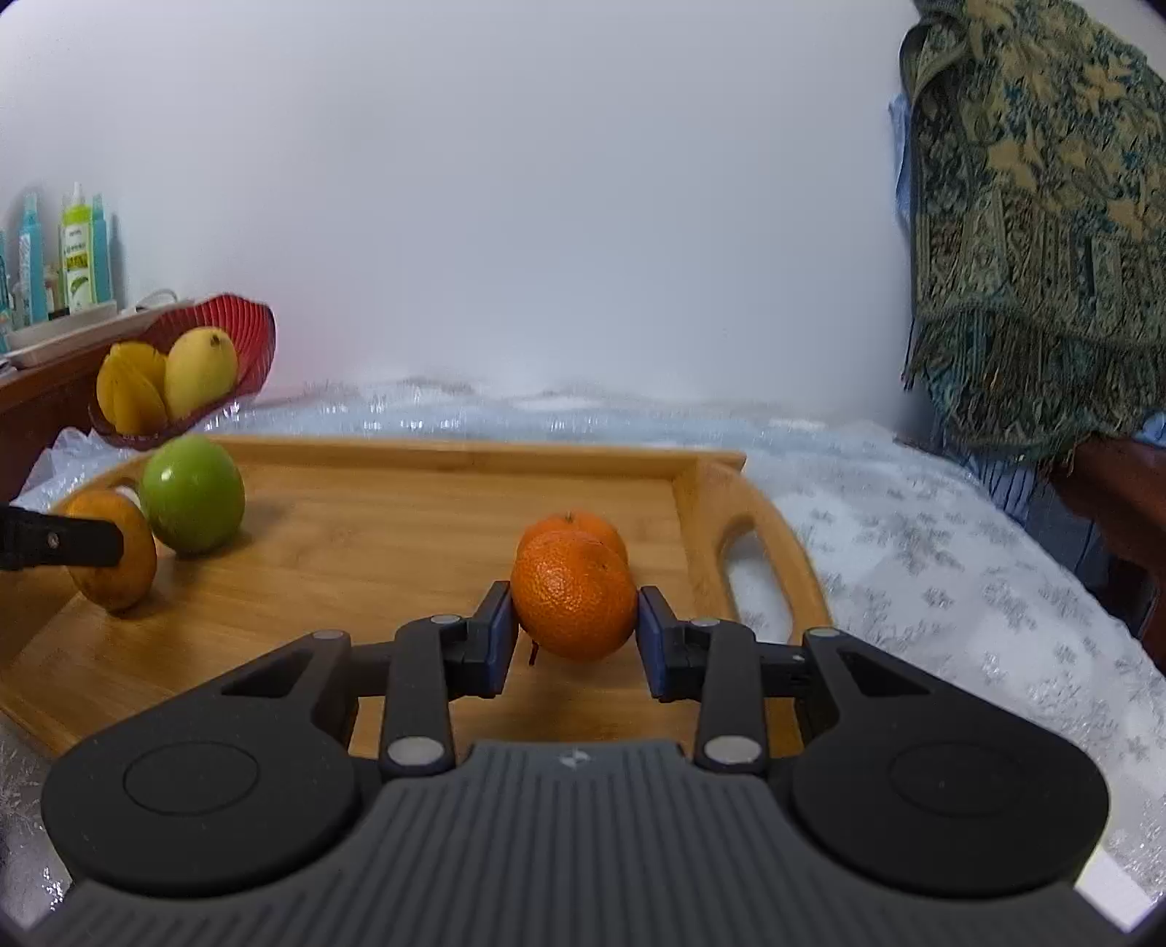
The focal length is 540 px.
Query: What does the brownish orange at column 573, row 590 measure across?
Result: 1.2 inches.
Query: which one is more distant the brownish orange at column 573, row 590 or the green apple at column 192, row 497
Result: The green apple.
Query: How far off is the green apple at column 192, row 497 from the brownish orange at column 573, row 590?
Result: 7.6 inches.
